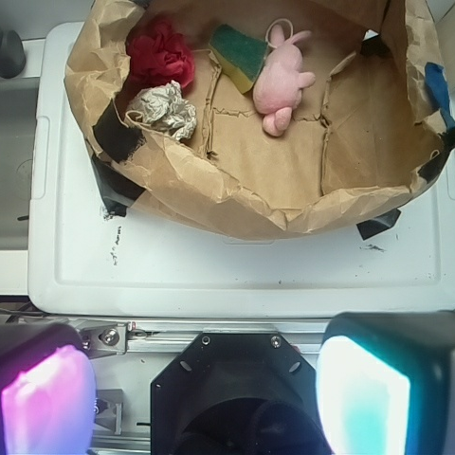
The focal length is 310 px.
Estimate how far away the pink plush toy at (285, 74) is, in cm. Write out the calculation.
Physical size ≈ 9.6 cm
Endpoints: (271, 135), (296, 33)
Size in pixels = √((296 − 271)² + (135 − 33)²) = 105 px
Distance from the camera = focal length × physical size / size in pixels = 310 × 9.6 / 105 = 28.3 cm
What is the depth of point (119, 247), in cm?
29.2
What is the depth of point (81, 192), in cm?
29.9
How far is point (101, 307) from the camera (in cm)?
28.8
